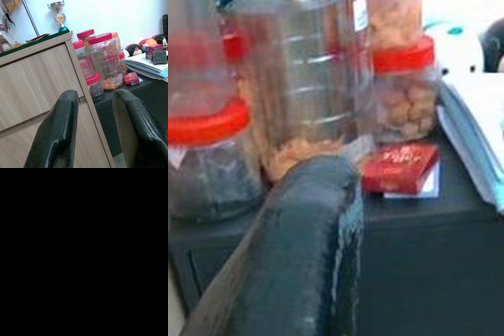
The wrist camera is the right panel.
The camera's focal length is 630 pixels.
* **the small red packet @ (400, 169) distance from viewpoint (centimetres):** 69.1
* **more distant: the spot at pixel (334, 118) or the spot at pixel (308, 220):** spot at pixel (334, 118)
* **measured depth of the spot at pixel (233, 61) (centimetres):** 71.1
